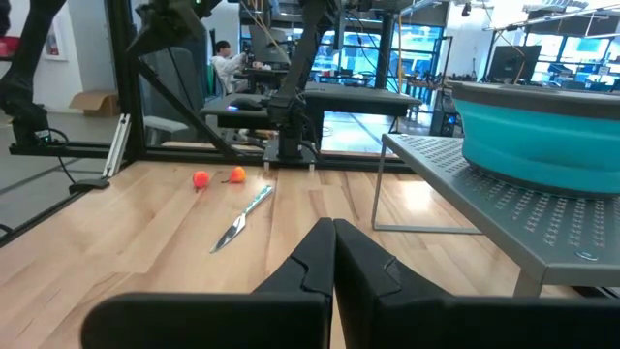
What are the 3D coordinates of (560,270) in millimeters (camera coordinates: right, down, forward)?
(134, 50, 165)

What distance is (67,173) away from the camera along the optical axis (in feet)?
2.161

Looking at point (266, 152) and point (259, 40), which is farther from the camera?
point (259, 40)

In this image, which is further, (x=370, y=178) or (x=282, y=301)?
(x=370, y=178)

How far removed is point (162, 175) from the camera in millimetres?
658

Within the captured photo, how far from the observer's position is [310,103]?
109.2 centimetres

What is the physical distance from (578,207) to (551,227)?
6.0 centimetres

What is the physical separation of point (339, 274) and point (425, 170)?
0.832ft

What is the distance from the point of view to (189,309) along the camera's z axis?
0.035 metres

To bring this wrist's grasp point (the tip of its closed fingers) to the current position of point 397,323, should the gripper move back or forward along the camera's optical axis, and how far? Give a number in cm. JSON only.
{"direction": "back", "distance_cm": 6.1}

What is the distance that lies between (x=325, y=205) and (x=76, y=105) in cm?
463.2

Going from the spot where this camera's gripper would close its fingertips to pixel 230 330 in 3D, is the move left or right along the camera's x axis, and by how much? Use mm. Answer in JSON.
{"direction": "left", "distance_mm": 19}

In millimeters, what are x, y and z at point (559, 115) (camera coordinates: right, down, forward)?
(177, -42, 218)

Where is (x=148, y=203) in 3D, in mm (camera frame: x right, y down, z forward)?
(-273, 46, 540)

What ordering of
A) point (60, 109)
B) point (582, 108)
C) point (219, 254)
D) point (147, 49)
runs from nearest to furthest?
point (582, 108) < point (219, 254) < point (147, 49) < point (60, 109)

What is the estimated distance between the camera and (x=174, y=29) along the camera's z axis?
479 mm

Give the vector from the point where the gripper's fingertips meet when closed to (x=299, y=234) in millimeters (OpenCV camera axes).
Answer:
(-21, 69, 368)

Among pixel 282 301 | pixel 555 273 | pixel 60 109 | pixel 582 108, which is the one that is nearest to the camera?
pixel 282 301

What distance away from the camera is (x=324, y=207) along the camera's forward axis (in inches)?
22.32

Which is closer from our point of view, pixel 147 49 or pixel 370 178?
pixel 147 49

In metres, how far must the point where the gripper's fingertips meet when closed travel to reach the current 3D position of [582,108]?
0.208

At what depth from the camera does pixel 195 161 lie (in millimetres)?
747

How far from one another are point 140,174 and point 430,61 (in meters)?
4.859

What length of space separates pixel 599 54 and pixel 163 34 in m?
5.726

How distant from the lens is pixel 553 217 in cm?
22.1

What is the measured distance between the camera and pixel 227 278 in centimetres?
37.1

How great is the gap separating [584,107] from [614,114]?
17mm
